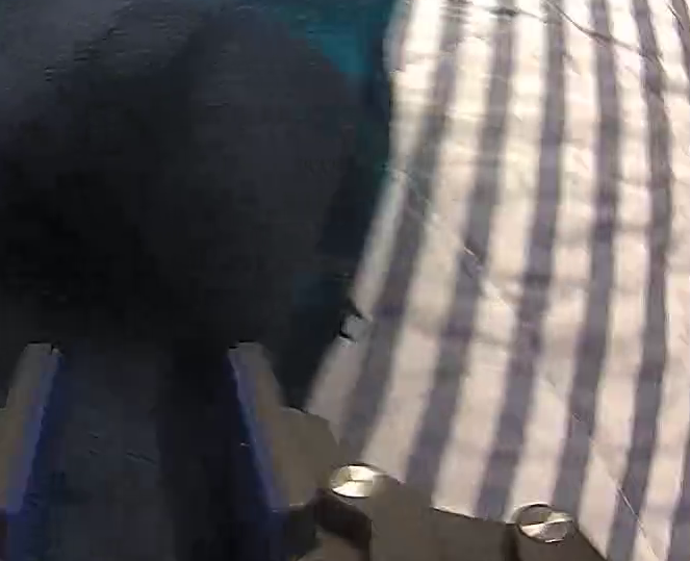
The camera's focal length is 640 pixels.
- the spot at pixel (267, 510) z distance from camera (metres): 0.08
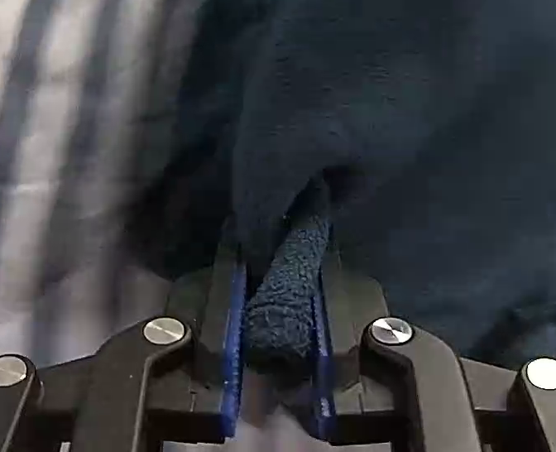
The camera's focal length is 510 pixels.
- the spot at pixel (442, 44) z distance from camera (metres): 0.12
